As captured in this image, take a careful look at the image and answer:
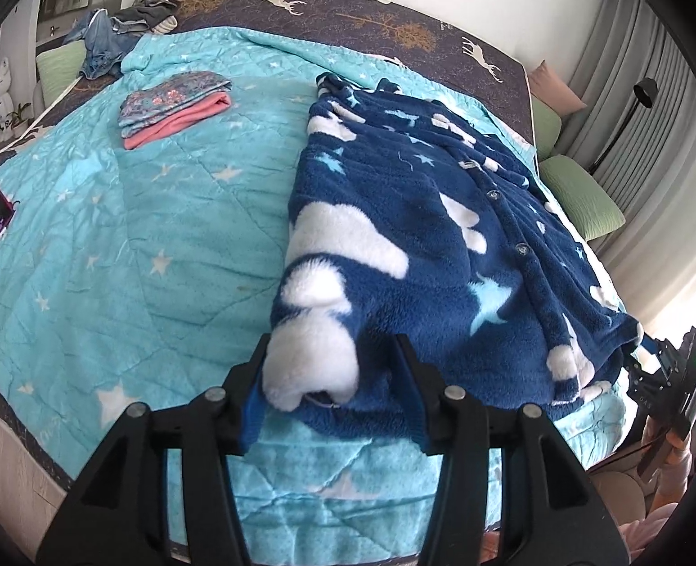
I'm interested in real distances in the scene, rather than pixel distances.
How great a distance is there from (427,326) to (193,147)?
0.950 ft

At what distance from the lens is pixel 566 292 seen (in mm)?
196

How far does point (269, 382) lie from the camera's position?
86 millimetres

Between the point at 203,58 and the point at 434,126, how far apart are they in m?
0.732

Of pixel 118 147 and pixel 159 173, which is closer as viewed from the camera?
pixel 159 173

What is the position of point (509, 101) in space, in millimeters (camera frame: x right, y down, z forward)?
(745, -803, 889)

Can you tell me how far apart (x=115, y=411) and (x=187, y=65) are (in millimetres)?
866

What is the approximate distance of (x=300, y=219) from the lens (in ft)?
0.455

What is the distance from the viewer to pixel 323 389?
0.090 m

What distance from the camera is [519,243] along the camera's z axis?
215mm

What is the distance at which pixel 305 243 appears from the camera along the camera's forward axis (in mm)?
123

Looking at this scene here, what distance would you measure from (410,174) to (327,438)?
0.681ft

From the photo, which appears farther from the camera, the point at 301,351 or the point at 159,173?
the point at 159,173

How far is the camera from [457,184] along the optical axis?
0.823ft

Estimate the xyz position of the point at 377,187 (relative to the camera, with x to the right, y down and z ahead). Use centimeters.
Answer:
(2.2, -6.8, 19.2)

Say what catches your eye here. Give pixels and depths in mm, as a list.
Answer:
- navy fleece garment [417, 240]: 162 mm
- turquoise quilt [165, 240]: 154 mm

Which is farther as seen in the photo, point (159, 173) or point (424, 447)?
point (159, 173)

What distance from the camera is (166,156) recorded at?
24.1cm
